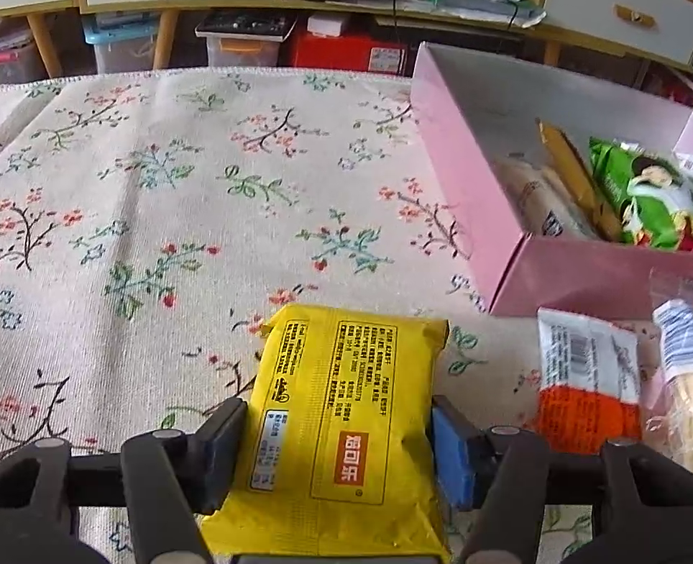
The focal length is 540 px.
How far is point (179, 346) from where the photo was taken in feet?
0.62

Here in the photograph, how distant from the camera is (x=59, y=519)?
0.223 ft

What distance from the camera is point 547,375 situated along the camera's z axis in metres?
0.20

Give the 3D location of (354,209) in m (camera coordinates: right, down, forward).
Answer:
(0.004, -0.035, 0.261)

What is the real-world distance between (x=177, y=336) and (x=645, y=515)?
6.64 inches

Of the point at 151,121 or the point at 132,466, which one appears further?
the point at 151,121

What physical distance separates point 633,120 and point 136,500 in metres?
0.43

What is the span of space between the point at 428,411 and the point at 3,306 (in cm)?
17.2

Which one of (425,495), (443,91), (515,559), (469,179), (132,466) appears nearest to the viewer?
(515,559)

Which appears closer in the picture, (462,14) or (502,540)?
(502,540)

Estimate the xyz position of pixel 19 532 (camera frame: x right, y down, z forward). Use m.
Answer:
(-0.045, 0.034, 0.057)

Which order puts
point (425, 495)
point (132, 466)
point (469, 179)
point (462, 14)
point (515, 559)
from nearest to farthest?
point (515, 559)
point (132, 466)
point (425, 495)
point (469, 179)
point (462, 14)

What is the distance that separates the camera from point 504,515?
72mm

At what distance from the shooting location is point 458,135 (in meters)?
0.26

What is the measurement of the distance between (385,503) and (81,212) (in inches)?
7.73

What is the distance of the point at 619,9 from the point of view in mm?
961

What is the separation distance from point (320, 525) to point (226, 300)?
111mm

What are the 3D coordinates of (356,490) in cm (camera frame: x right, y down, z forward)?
(0.3, 5.2, 12.5)

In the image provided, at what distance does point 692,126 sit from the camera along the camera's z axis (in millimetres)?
366

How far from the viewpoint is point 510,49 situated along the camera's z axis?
1.04 metres

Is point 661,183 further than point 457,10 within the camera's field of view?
No

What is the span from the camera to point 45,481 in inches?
2.95

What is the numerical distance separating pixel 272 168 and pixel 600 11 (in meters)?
1.05
